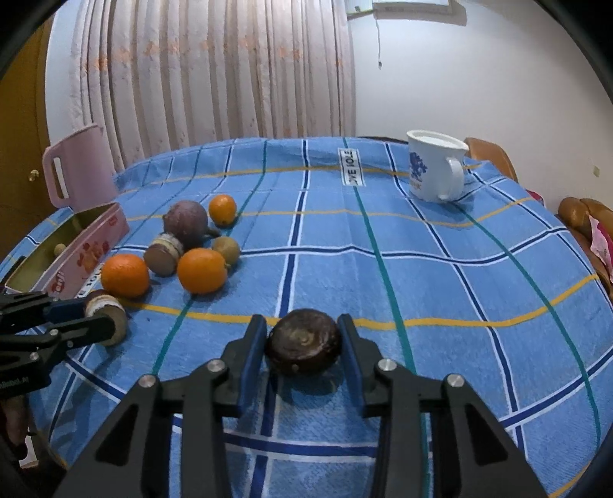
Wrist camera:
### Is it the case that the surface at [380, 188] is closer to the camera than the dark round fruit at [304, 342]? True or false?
False

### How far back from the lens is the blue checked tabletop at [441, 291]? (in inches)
Maybe 6.2 inches.

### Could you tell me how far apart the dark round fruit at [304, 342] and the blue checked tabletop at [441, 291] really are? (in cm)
12.3 centimetres or so.

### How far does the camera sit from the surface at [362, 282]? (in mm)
The surface at [362, 282] sits about 173 millimetres away.

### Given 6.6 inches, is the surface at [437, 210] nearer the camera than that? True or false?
False

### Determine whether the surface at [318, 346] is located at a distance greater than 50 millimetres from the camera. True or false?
True

